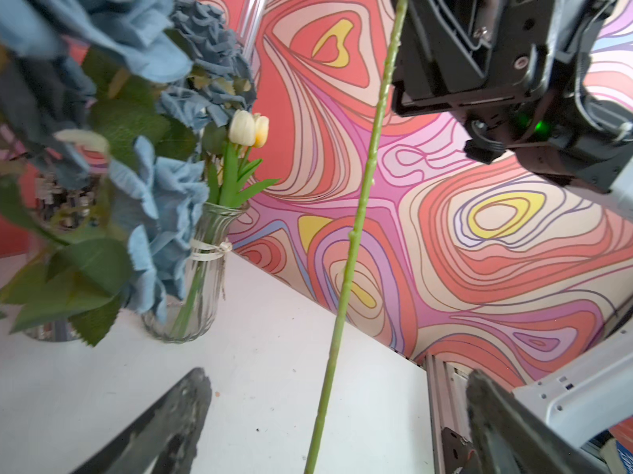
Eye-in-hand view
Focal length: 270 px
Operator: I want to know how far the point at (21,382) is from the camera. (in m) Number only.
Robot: 0.303
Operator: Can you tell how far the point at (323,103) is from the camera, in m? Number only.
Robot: 0.638
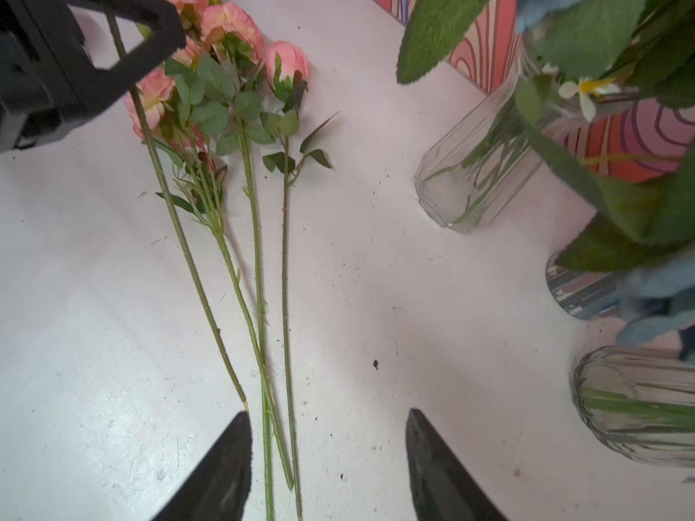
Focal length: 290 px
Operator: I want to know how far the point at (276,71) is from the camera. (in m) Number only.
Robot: 0.352
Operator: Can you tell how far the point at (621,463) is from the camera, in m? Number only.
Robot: 0.322
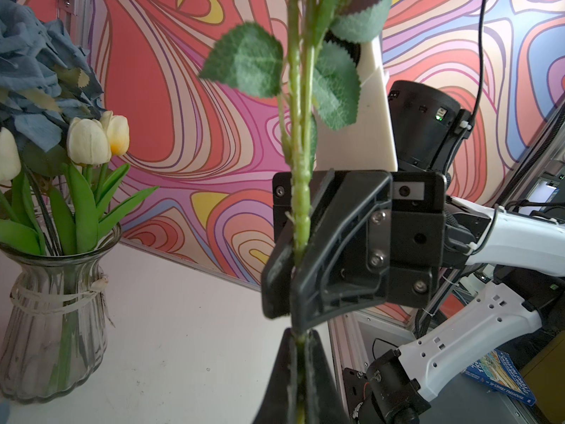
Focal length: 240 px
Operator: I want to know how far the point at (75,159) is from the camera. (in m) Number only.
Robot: 0.251
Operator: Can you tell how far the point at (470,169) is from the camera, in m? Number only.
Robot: 0.548
